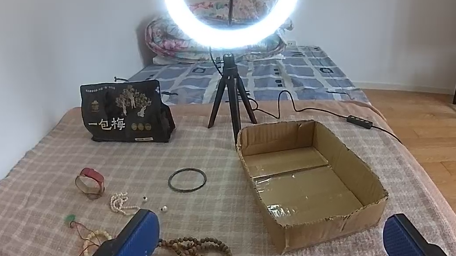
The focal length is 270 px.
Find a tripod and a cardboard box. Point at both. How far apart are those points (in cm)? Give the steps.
Tripod: at (231, 80), depth ≈ 56.8 cm
Cardboard box: at (316, 193), depth ≈ 43.9 cm
Offset in the image plane ≈ 26.6 cm
Depth offset = 56.8 − 43.9 = 12.9 cm
Distance = √(offset in the image plane² + depth offset²) = √(26.6² + 12.9²) = 29.6 cm
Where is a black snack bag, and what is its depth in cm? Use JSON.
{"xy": [116, 111], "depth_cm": 57.0}
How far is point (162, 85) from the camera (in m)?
1.015
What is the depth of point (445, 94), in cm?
190.6
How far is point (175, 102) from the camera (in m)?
0.836
